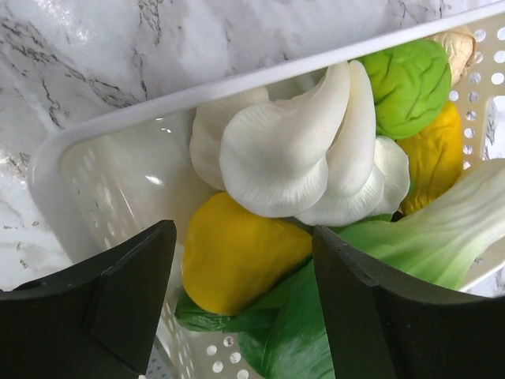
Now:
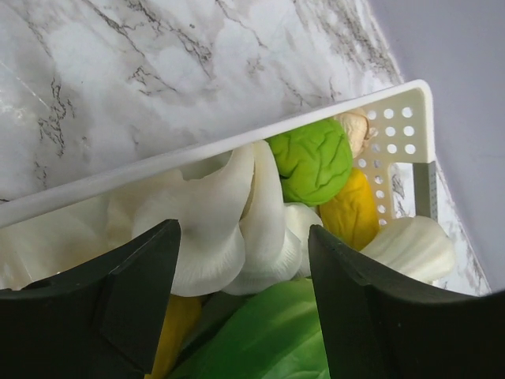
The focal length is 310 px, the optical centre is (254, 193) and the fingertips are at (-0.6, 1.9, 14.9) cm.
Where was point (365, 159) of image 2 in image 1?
[459, 91]
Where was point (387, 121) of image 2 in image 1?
[500, 44]
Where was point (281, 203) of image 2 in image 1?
[372, 133]
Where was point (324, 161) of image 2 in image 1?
[424, 90]
